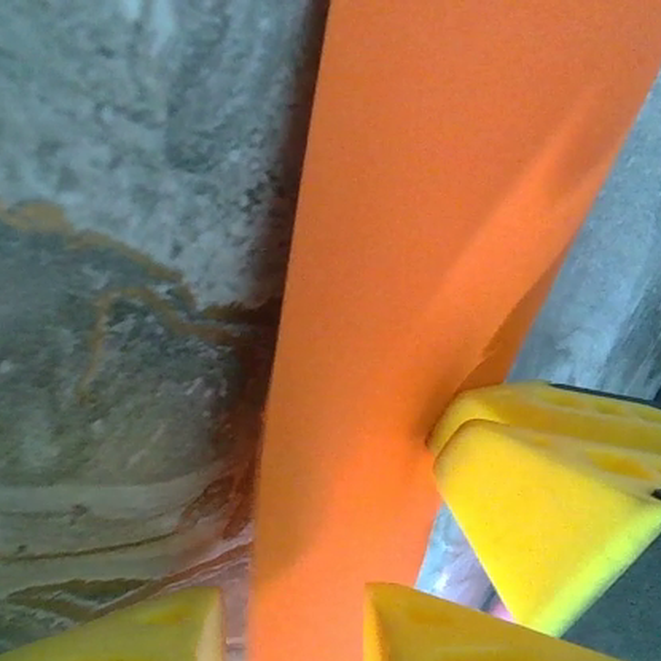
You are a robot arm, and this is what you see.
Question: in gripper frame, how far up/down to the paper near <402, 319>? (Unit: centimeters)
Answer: up 3.8 centimeters

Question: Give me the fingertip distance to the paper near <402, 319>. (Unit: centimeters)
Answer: 4.9 centimeters

